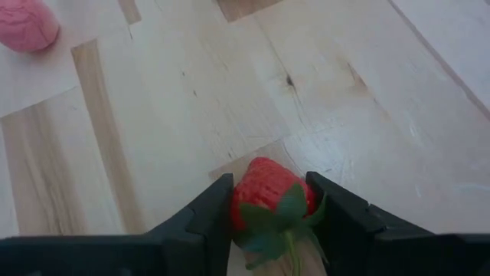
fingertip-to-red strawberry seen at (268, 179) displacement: 0.1 inches left, then 0.4 inches up, then 0.7 inches back
